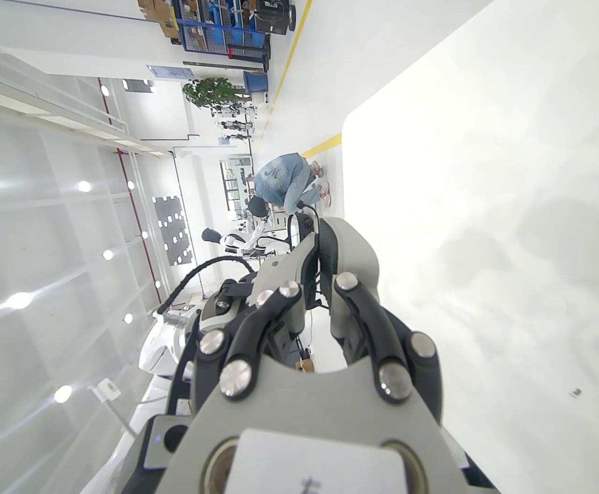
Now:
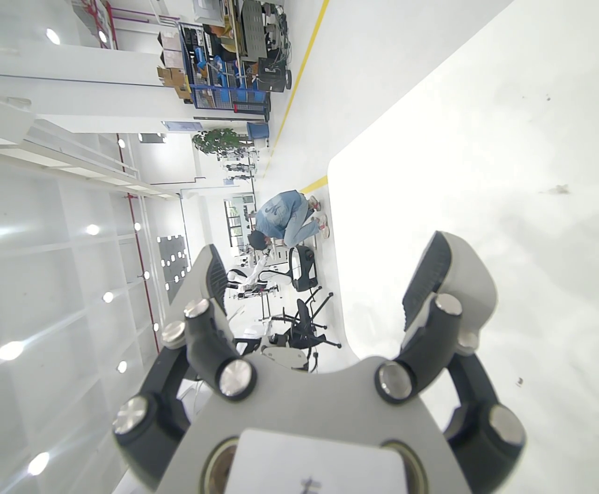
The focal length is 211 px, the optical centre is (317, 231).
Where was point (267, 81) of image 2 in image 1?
[267, 19]
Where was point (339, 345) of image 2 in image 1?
hidden
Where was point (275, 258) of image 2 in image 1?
[273, 224]
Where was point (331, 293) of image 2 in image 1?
hidden
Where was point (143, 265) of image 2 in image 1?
[140, 225]
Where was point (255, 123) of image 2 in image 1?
[253, 73]
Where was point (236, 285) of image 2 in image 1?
[234, 249]
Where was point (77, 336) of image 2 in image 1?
[81, 290]
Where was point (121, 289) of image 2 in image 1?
[120, 247]
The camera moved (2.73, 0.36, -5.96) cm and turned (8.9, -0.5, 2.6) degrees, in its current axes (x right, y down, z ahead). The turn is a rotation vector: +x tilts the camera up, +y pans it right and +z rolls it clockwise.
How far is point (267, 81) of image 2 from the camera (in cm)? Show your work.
Same point in image 1: (267, 19)
Lens distortion: small
Corrected for the turn = (267, 19) rotated by (-8.9, 0.5, -2.6) degrees = (267, 79)
Shift in y = 79 - 81 = -2 px, too small to triangulate
Depth ≈ 331.4 cm
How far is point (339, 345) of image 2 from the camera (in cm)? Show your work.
Same point in image 1: hidden, so can't triangulate
Depth ≈ 259.1 cm
